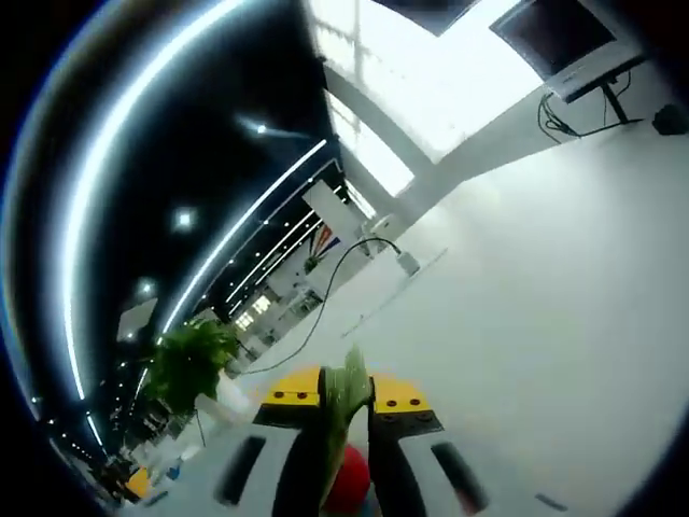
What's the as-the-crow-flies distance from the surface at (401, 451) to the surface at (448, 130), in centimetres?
Close to 183.3 centimetres.
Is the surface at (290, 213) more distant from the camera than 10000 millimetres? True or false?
False.
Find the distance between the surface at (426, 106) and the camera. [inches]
Looks like 52.8 inches.
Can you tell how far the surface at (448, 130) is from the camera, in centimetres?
It's about 138.8 centimetres away.
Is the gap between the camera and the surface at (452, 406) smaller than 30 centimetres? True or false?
True.
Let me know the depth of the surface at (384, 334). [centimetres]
Somewhere near 35.7 centimetres.
